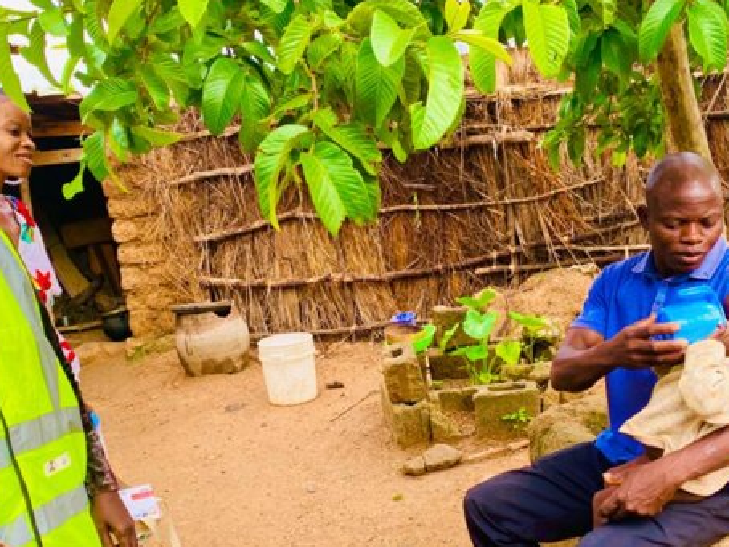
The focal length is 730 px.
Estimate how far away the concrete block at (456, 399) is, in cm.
493.4
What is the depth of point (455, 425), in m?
4.719
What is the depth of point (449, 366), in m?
5.438
